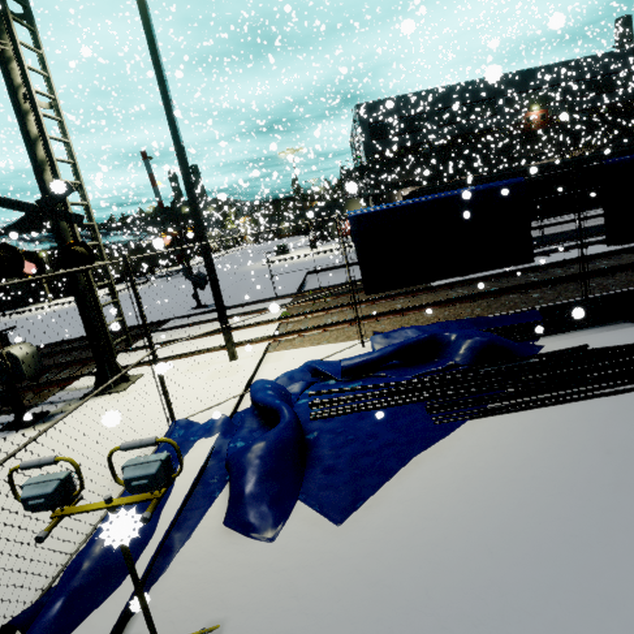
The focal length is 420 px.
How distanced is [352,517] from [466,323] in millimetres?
5719

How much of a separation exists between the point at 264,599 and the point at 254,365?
6331mm

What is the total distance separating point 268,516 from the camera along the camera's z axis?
15.7 feet

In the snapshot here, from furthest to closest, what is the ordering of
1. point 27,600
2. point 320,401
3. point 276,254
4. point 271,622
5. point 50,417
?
1. point 276,254
2. point 50,417
3. point 320,401
4. point 27,600
5. point 271,622

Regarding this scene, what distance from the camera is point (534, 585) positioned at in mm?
3355

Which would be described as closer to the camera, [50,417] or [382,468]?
[382,468]

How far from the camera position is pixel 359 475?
17.0 ft

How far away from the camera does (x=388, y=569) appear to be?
3.84m

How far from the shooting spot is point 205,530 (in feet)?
16.3

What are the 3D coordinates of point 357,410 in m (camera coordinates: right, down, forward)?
(0.65, 1.46, 6.63)

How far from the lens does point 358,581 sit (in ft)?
12.5

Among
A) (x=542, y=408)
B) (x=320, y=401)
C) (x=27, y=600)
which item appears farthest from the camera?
(x=320, y=401)

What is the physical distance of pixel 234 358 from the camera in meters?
10.7

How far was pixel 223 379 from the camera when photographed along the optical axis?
9.46 m

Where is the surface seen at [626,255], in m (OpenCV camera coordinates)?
(9.80, -1.94, 12.49)

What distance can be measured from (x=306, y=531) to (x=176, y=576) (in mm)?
1335

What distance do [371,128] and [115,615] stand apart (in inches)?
1996

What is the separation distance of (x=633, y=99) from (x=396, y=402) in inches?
2310

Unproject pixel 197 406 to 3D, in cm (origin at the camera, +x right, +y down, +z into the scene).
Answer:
(-226, 169, 824)

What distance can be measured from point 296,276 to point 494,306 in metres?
15.3

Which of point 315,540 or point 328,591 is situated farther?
point 315,540

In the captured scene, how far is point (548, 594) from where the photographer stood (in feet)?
10.7

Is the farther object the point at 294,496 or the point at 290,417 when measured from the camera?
the point at 290,417
